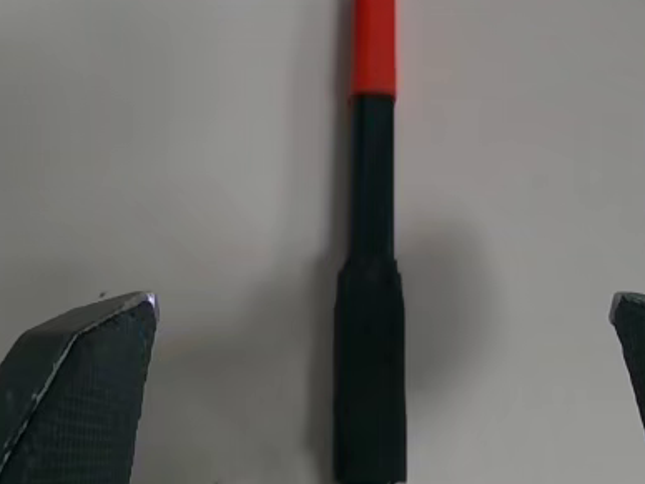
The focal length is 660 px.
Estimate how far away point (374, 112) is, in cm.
14.2
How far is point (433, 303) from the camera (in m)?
0.137
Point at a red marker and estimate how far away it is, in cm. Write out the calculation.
Location: (369, 308)
Edge pixels: (336, 311), (403, 311)
Size in the image = 403 − 336 = 67 px
Physical size ≈ 1.3 cm
Distance from the camera = focal length × physical size / size in the image = 660 × 1.3 / 67 = 12.8 cm
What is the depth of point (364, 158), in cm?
13.9
